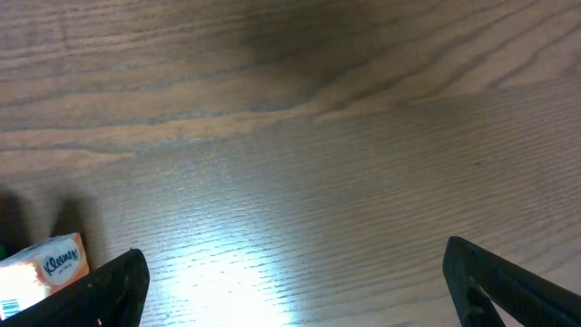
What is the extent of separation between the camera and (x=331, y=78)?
226mm

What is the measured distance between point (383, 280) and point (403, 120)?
0.435ft

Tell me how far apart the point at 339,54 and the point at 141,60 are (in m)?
0.147

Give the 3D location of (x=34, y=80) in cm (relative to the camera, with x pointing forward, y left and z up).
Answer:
(20.9, 18.2, 5.9)

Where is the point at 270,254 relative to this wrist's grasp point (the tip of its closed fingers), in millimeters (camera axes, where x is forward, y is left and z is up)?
(140, 13, -39)

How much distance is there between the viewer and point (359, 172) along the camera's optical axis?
0.234 m

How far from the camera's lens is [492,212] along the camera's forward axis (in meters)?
0.247

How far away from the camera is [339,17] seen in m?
0.223

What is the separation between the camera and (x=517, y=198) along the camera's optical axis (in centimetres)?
24.7

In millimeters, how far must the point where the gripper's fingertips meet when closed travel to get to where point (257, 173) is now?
138

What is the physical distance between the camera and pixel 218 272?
0.232m

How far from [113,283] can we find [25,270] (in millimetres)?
144

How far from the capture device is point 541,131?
24.4cm

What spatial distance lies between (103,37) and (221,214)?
6.10 inches

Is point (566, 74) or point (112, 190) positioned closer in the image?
point (112, 190)

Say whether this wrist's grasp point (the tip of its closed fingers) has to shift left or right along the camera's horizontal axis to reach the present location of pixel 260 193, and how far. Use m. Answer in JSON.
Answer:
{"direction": "left", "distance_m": 0.021}

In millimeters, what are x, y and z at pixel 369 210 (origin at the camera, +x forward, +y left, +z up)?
(238, -66, -39)

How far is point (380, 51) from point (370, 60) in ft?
0.035

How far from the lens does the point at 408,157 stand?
0.776 feet

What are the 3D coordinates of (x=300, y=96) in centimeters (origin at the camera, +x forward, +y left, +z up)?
(22.5, -1.0, 5.0)

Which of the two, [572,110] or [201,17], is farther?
[572,110]

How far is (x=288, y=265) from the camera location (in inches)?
9.31

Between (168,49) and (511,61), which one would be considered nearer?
(168,49)

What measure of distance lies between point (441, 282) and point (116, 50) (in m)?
0.316

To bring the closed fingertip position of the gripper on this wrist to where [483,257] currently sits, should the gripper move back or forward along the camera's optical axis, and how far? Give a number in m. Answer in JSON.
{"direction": "back", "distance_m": 0.018}
